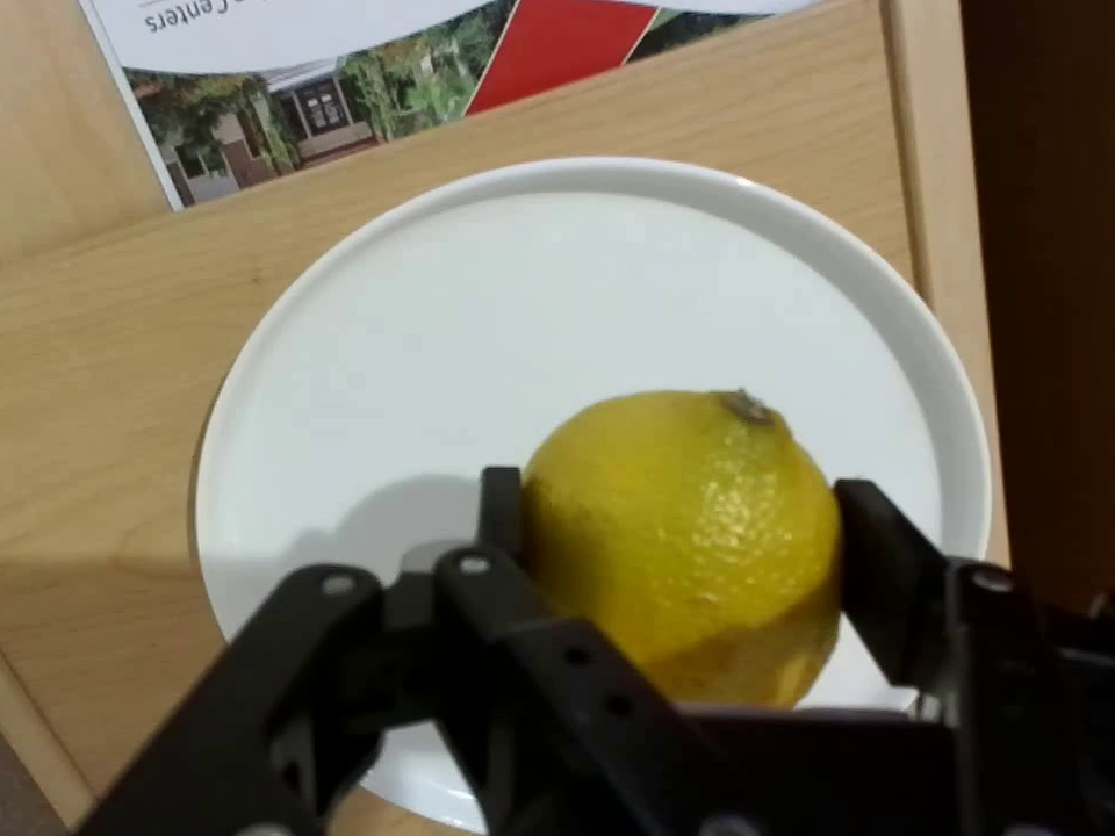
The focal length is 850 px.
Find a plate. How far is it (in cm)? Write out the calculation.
Pixel: (566, 282)
Edges: (211, 417), (945, 339)
Apparent size = √((945 − 211)² + (417 − 339)²) = 738 px
Real size ≈ 23.4 cm
Distance from the camera = focal length × real size / apparent size = 850 × 23.4 / 738 = 27.0 cm
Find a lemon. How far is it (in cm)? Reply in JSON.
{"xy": [680, 512], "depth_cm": 13.8}
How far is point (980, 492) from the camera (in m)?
0.27
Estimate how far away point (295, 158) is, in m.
0.30
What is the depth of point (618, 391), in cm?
28.8
